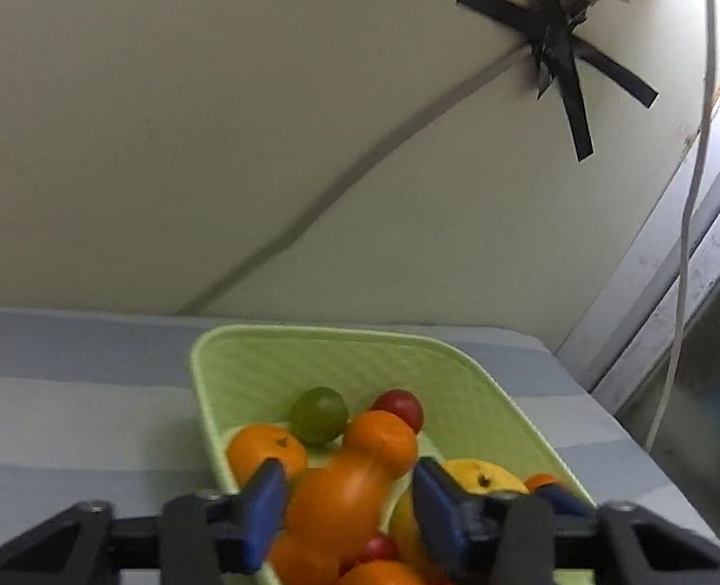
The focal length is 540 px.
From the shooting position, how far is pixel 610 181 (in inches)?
17.78

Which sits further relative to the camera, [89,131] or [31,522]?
[89,131]

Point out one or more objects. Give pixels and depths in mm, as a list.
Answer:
- smooth orange tomato [340,510]: 173 mm
- pale green plastic basket [494,388]: 293 mm

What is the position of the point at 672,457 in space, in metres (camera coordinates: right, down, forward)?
(0.362, 0.182, 0.519)

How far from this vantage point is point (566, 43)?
1.085 ft

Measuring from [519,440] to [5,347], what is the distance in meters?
0.285

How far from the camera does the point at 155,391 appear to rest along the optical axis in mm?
263

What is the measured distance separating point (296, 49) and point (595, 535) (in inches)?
10.64

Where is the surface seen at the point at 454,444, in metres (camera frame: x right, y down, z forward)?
(0.056, 0.089, 0.301)

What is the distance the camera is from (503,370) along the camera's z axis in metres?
0.435

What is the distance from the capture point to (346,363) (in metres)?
0.286

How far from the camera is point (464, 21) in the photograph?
30.1 cm

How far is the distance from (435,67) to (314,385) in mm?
207

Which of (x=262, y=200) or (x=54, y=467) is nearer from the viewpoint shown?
(x=54, y=467)

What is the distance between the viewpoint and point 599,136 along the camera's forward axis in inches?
16.15

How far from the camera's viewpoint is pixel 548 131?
1.258 ft

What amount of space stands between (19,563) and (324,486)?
0.124m

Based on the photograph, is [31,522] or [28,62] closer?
[31,522]
